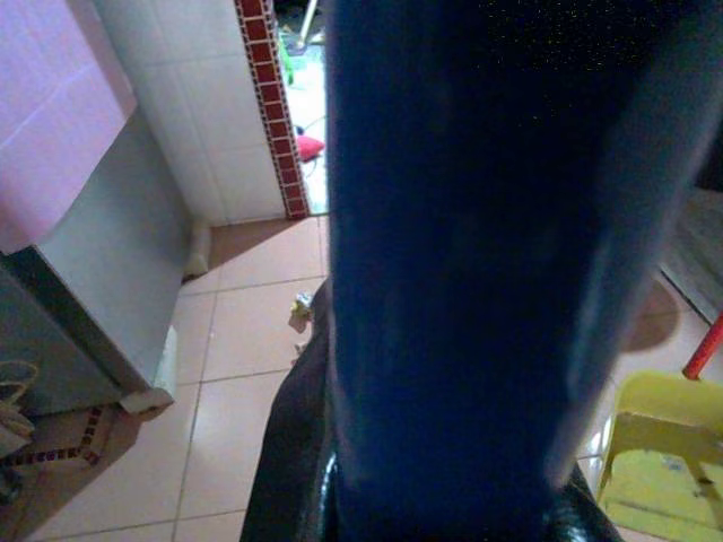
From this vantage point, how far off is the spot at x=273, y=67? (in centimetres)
108.0

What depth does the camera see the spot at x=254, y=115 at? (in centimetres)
113.6

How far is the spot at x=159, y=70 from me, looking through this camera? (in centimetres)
103.8

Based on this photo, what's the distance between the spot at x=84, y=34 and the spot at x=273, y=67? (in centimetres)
39.4

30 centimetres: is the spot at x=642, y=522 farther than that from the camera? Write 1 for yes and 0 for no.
1

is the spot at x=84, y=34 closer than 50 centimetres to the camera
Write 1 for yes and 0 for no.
0

